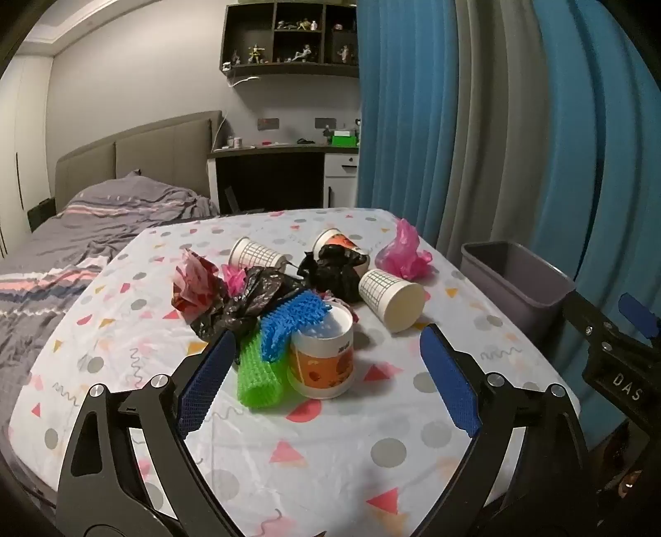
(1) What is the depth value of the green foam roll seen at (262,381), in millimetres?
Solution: roughly 193 millimetres
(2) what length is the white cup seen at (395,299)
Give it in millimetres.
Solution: roughly 92 millimetres
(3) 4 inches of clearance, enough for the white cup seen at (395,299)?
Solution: yes
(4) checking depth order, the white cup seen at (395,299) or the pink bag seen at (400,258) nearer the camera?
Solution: the white cup
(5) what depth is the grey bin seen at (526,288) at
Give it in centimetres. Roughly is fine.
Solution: roughly 48 centimetres
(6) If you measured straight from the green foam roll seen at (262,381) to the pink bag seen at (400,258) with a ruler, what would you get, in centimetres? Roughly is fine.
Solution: roughly 29 centimetres
